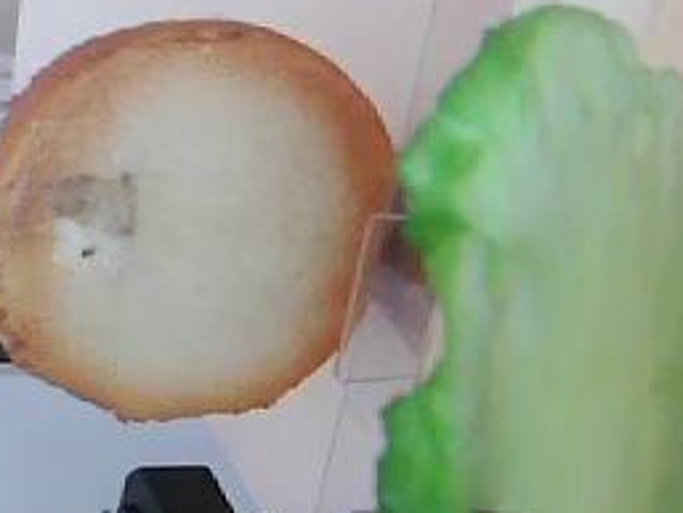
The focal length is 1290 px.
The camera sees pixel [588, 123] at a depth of 13.9 cm.
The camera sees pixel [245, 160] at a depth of 28.6 cm.
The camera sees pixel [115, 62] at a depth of 27.0 cm.
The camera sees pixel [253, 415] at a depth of 40.4 cm.
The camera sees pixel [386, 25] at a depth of 32.9 cm.
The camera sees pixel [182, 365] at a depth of 29.7 cm.
